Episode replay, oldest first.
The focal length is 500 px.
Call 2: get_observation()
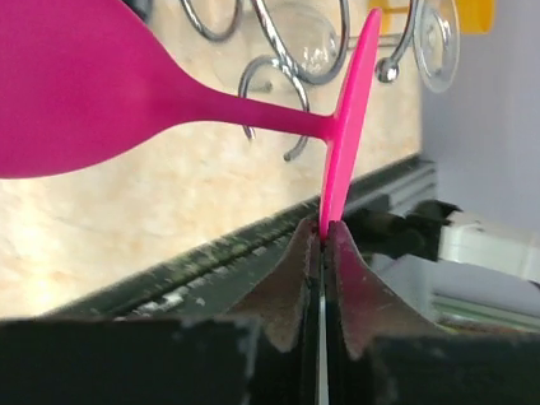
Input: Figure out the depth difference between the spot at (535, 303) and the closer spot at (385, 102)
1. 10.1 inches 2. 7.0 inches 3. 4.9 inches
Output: 3.
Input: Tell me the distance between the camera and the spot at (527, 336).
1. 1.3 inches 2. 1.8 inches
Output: 1.
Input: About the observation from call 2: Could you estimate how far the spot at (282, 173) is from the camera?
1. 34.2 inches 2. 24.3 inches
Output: 2.
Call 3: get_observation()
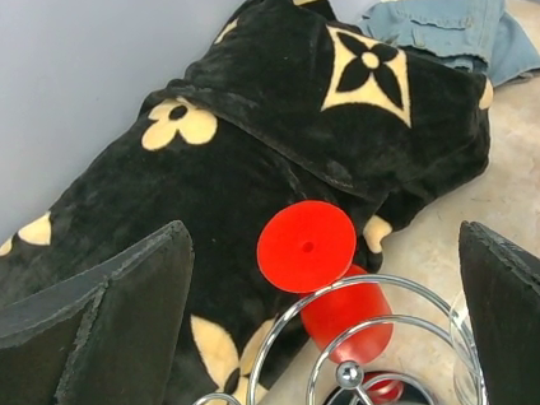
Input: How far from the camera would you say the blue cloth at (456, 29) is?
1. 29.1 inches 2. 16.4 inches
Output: 1.
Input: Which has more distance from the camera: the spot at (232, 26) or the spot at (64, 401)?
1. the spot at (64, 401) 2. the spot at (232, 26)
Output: 2.
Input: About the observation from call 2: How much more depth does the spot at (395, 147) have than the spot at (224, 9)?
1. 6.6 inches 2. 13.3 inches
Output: 2.
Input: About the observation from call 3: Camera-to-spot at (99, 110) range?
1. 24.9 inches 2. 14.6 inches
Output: 1.
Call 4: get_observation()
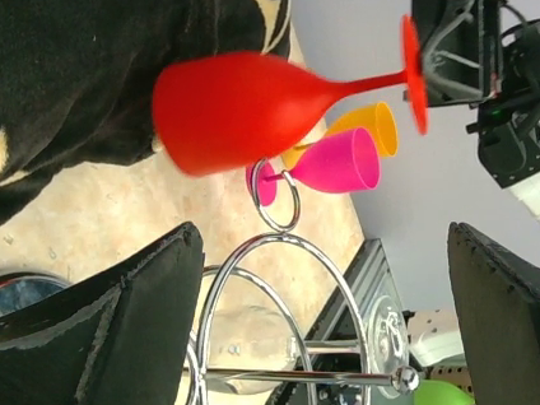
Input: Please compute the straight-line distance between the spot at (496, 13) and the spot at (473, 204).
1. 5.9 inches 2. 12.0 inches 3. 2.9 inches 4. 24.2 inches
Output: 4.
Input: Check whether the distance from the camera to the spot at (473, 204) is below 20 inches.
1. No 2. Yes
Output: 1.
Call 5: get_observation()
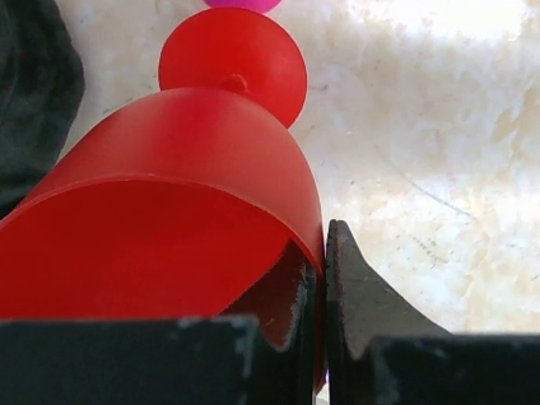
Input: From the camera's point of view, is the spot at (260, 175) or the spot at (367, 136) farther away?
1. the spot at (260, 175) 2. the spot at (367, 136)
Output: 2.
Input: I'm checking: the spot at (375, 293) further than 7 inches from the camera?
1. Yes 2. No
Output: 2.
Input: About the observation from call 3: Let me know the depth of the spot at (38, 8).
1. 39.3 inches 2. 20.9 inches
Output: 2.
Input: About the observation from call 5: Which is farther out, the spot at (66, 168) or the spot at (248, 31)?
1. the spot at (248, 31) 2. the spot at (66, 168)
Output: 1.
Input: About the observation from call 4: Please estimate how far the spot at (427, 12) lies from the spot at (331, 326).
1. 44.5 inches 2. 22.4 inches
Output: 2.
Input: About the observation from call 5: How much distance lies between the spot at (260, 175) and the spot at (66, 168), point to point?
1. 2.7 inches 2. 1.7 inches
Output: 2.
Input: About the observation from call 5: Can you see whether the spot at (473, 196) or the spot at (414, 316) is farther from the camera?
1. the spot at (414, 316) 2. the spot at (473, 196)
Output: 2.
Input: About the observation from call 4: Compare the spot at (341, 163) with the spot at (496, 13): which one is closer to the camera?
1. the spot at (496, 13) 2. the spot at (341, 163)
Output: 1.
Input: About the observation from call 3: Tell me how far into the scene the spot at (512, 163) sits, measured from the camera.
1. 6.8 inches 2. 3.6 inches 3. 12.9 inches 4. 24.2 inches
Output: 4.
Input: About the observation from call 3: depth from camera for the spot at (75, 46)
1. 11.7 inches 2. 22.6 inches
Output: 2.
